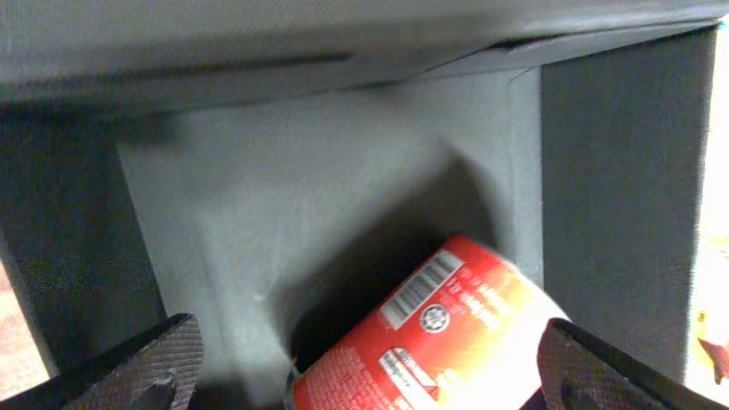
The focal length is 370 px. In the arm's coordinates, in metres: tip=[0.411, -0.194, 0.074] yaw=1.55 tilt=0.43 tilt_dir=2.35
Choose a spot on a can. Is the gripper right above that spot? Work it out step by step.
Can: pixel (439, 352)
Going straight down, the gripper lands at: (311, 252)
Offset right in the picture ≈ 0.034 m
Offset up in the picture ≈ -0.022 m
Picture right, in the arm's axes = (cos(yaw), sin(yaw)) = (cos(1.55), sin(1.55)) = (0.021, 1.000)
Picture up, in the arm's axes = (-sin(yaw), cos(yaw)) = (-1.000, 0.021)
Move = offset right × picture right + offset up × picture up = 0.034 × (0.021, 1.000) + (-0.022) × (-1.000, 0.021) = (0.023, 0.034) m
New position = tip + move = (0.411, -0.194) + (0.023, 0.034) = (0.434, -0.160) m
Length of the move = √(0.023² + 0.034²) = 0.041 m
Lined up (within 0.02 m)? 0.041 ≥ 0.02, so no
